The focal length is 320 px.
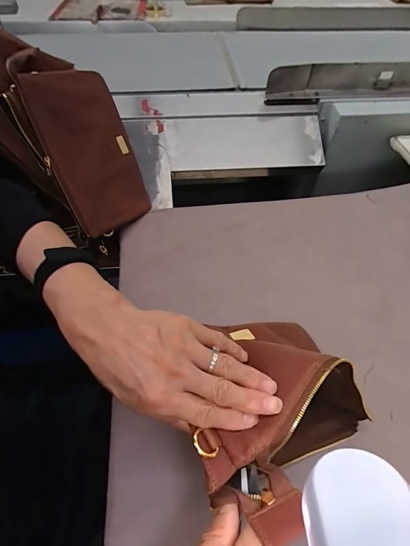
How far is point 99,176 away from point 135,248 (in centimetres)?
12.9

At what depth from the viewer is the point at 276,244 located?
1.733ft

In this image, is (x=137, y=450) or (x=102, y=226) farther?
(x=102, y=226)

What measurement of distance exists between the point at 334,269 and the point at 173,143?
433mm

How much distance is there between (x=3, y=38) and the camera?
1.489 ft

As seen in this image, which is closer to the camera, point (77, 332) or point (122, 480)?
point (77, 332)

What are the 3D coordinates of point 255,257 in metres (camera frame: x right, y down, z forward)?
(0.084, -0.025, 0.521)

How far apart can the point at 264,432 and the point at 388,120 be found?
731 millimetres

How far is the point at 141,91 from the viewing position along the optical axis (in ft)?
2.289

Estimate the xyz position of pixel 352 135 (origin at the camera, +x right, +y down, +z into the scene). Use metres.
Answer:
(0.331, -0.309, 0.712)

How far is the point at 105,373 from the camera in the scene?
251 millimetres

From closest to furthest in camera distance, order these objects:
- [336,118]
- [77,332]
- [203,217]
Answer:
[77,332] → [203,217] → [336,118]

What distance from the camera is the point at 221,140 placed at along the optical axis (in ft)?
2.298

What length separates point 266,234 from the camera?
21.21 inches

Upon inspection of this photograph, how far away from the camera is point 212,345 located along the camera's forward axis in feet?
0.876

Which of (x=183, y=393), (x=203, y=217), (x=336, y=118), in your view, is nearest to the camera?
(x=183, y=393)

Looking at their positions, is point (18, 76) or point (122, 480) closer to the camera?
point (122, 480)

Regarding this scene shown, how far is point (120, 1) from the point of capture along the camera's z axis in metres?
1.287

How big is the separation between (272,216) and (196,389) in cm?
39.2

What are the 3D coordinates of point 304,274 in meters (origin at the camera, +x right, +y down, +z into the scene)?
(0.156, 0.002, 0.500)

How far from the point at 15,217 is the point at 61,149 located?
0.180 metres

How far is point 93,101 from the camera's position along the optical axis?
1.607 ft

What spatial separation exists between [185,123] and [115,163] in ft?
0.803
